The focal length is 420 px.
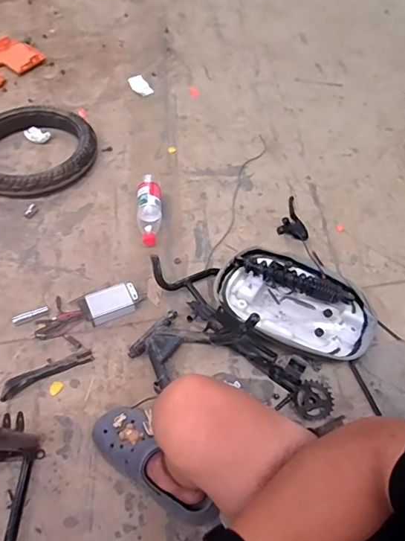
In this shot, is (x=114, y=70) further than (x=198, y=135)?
Yes

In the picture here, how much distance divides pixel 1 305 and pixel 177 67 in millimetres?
1099

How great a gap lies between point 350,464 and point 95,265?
86.2 centimetres

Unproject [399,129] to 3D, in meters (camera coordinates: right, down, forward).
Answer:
(0.654, -0.465, 1.432)

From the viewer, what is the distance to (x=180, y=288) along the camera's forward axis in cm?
100.8

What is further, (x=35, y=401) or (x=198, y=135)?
(x=198, y=135)

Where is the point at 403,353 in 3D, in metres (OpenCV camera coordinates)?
(0.447, 0.185, 0.928)

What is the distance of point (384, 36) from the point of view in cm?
173.4

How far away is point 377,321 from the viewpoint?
3.161 feet

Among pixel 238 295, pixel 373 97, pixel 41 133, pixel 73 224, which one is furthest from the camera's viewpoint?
pixel 373 97

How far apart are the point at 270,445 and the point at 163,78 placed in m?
1.470

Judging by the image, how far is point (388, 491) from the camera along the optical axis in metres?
0.312

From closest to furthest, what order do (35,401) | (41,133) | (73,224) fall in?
(35,401) < (73,224) < (41,133)

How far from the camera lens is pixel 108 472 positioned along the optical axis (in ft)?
2.580

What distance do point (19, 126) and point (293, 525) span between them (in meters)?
1.359

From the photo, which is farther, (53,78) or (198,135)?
(53,78)

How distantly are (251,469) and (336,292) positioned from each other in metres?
0.685

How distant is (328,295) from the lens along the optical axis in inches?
38.93

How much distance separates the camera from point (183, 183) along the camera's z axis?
4.153 ft

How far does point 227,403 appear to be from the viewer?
398mm

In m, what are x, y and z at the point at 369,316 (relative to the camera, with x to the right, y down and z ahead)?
(0.387, 0.108, 0.971)

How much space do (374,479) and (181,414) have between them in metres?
0.173

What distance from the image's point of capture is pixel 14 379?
865mm
